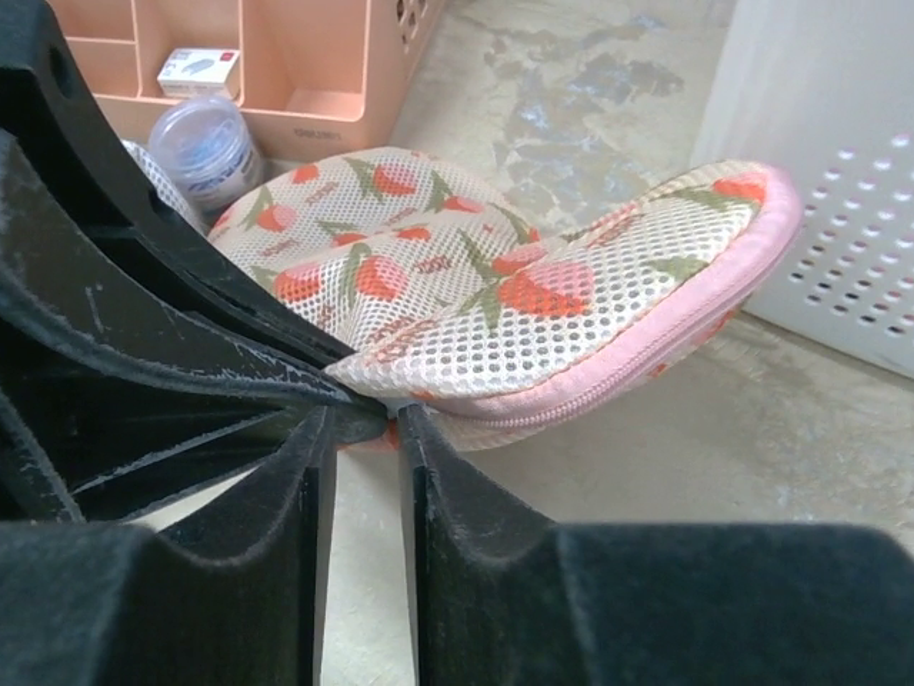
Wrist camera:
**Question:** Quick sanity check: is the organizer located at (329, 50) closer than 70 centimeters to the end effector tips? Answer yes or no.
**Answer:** Yes.

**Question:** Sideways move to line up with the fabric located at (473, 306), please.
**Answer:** Right 2.6 centimeters.

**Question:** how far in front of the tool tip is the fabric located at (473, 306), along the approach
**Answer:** 2.2 centimeters.

